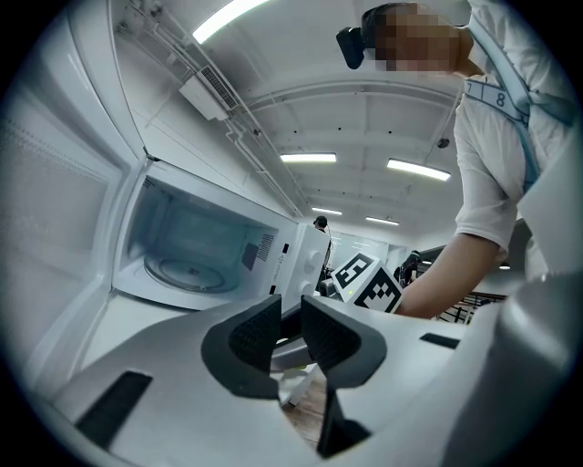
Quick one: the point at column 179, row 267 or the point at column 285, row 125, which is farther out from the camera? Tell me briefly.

The point at column 285, row 125 is more distant.

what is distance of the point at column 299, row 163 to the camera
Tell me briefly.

About 4.09 m from the camera.

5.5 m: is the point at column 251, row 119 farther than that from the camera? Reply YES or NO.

NO

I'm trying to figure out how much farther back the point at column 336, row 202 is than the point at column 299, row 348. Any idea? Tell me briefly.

The point at column 336, row 202 sits 5.56 m further back.

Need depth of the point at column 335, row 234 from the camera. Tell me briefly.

The depth is 5.81 m.

